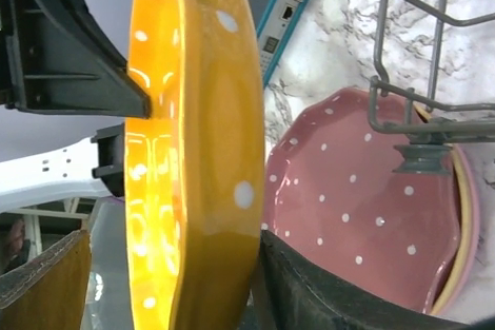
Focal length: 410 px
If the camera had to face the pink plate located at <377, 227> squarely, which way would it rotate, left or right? Right
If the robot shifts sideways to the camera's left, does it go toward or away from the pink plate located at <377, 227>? Away from
